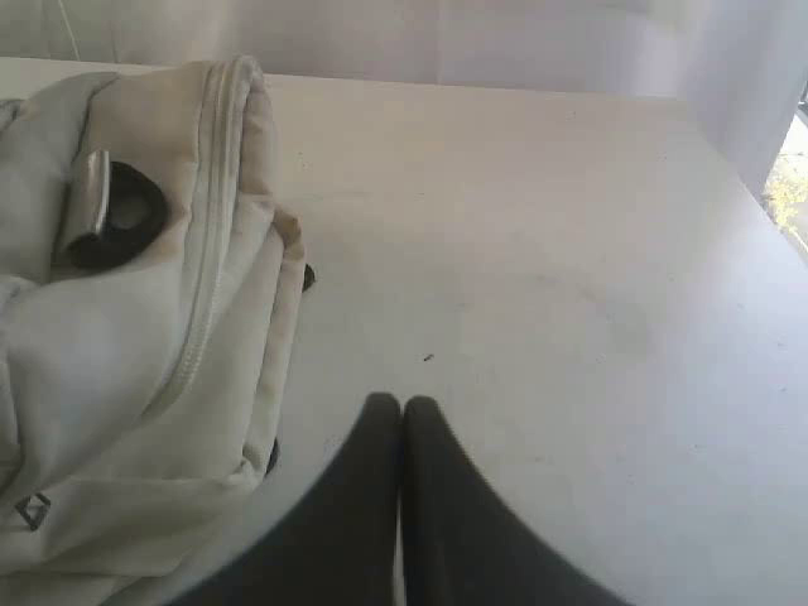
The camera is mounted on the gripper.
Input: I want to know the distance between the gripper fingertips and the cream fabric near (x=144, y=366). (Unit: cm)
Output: The fingertips are 14.9 cm from the cream fabric near (x=144, y=366).
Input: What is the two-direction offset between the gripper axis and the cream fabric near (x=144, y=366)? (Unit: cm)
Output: To line the gripper up with the cream fabric near (x=144, y=366) in its own frame, it should move 9.5 cm to the left and 4.2 cm down.
